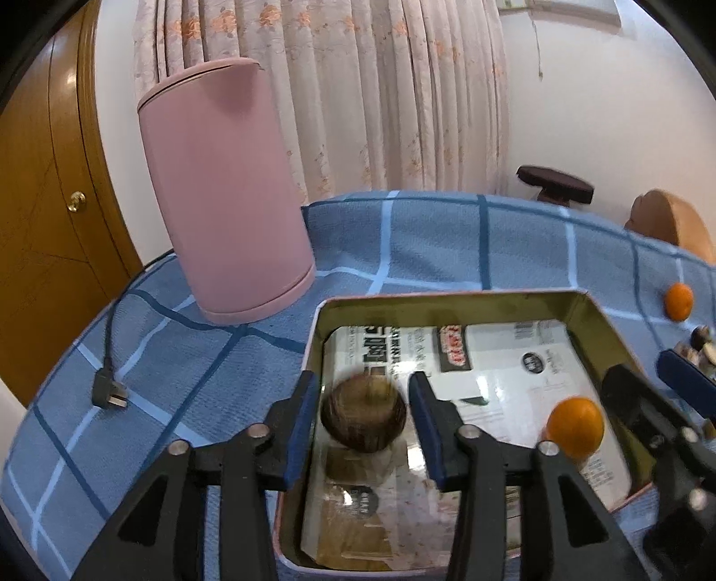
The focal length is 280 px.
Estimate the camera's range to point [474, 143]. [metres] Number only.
1.556
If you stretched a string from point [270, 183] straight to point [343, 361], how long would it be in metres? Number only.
0.152
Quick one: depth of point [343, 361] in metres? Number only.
0.182
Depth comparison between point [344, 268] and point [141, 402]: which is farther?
point [344, 268]
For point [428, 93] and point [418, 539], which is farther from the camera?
point [428, 93]
